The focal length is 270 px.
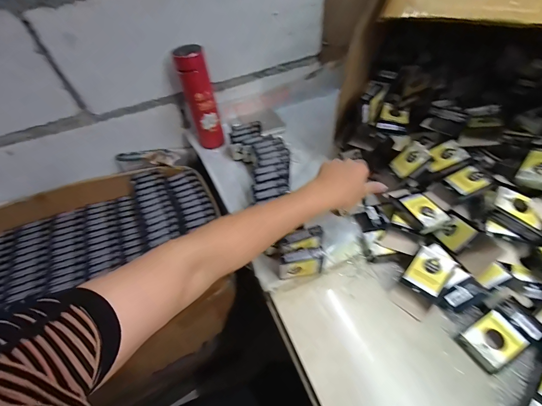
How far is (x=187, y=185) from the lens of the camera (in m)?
0.661

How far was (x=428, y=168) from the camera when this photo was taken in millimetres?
486

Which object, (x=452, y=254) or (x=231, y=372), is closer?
(x=452, y=254)

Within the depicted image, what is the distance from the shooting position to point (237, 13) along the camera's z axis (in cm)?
63.4

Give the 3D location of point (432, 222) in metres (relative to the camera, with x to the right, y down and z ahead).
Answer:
(0.257, 0.031, 0.437)

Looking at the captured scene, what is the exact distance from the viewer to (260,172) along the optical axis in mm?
546

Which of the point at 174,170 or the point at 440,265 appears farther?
the point at 174,170

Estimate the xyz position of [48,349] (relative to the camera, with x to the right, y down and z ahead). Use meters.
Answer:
(-0.164, 0.108, 0.203)

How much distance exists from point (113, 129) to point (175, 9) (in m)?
0.298

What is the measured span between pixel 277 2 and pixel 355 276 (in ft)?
2.138

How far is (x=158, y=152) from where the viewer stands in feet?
2.286

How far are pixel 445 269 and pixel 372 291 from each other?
0.359 feet

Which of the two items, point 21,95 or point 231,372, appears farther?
point 231,372

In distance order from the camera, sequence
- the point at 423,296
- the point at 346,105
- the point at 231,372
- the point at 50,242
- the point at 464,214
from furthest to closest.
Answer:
the point at 231,372 → the point at 50,242 → the point at 346,105 → the point at 464,214 → the point at 423,296

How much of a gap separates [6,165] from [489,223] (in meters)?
0.952

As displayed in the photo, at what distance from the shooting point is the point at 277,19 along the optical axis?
0.699 m

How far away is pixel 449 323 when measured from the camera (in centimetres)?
39.9

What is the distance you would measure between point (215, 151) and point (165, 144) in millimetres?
171

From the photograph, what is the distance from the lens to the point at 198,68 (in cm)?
57.9

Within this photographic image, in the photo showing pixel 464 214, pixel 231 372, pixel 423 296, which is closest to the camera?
pixel 423 296

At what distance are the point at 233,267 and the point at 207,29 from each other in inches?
22.71

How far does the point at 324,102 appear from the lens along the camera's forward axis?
0.822m

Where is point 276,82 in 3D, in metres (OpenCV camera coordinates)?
(0.017, -0.333, 0.759)
